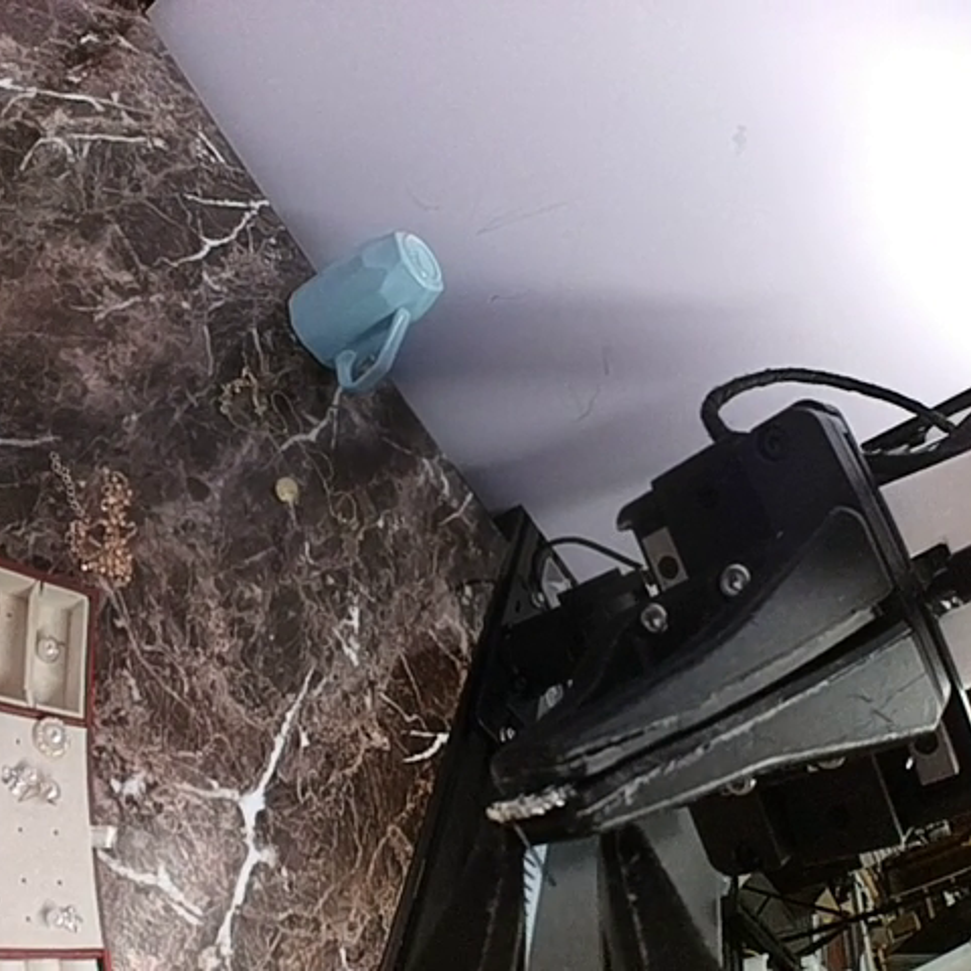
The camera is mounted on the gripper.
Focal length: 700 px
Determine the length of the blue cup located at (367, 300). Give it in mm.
126
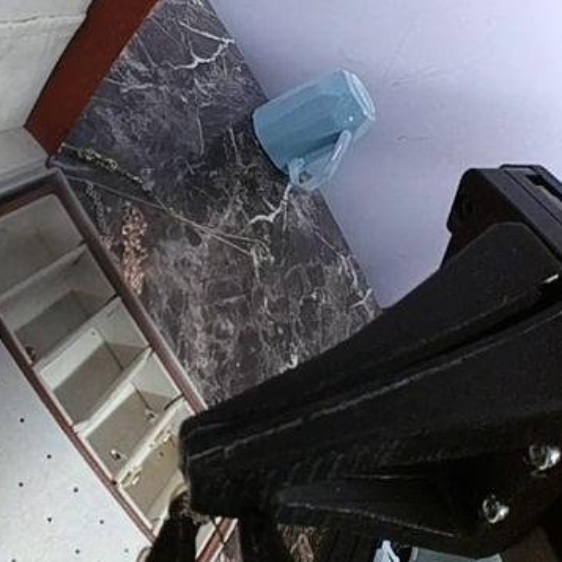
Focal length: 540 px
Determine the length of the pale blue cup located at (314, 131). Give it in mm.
120
